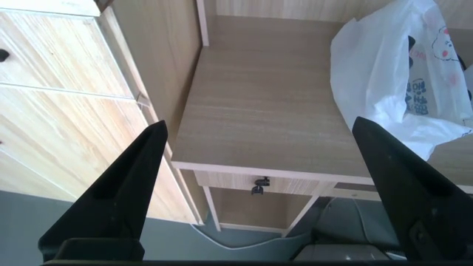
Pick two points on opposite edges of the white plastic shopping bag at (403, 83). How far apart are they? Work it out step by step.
Actual size ≈ 22.5 cm
Edges: (339, 107), (458, 63)
Size in pixels = sqrt((458 - 339)^2 + (107 - 63)^2) = 127 px
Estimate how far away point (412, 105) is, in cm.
49.0
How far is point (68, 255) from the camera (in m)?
0.062
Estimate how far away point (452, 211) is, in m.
0.074
